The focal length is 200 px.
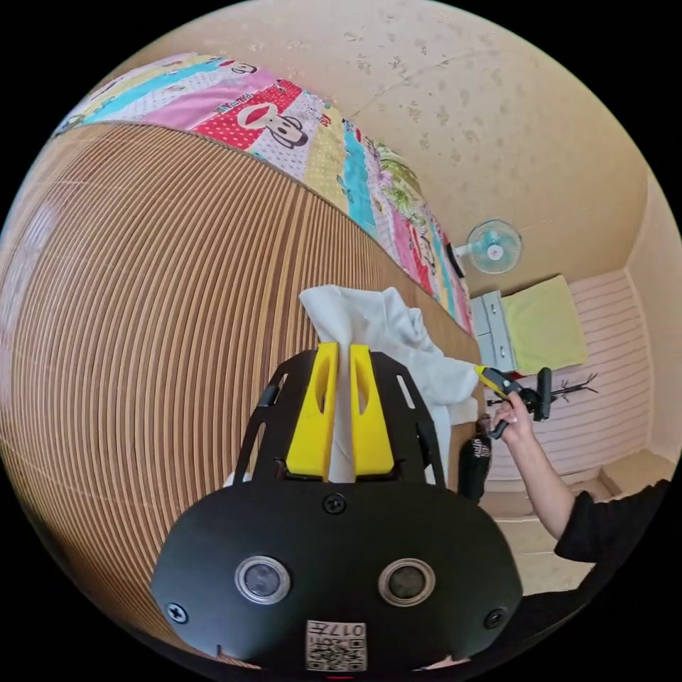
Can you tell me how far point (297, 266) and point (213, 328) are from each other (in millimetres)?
130

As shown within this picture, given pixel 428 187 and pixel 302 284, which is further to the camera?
pixel 428 187

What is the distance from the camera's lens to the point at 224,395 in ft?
0.500

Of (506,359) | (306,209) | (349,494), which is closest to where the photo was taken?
(349,494)

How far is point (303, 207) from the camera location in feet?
0.857

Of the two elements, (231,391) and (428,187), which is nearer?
(231,391)

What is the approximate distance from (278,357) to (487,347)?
91.84 inches

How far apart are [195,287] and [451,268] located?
1.257 m

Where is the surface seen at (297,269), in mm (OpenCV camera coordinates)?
(-59, -97, 234)

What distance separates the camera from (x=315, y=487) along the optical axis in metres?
0.050

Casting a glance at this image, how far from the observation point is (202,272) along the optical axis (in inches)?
5.96

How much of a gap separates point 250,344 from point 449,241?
1625 millimetres

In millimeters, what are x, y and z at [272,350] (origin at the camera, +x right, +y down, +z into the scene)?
(-73, 3, 194)

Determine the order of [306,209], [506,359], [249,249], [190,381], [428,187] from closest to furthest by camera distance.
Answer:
[190,381], [249,249], [306,209], [428,187], [506,359]

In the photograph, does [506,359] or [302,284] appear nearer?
[302,284]

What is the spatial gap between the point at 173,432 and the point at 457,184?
1499 mm

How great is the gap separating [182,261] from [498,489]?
3259mm

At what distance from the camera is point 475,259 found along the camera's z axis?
108.1 cm

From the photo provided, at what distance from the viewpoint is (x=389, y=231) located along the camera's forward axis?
0.526m

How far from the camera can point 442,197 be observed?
37.32 inches

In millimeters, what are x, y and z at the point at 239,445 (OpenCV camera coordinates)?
(-93, 86, 149)

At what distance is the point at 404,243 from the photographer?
0.585 metres

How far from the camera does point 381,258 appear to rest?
0.414 metres
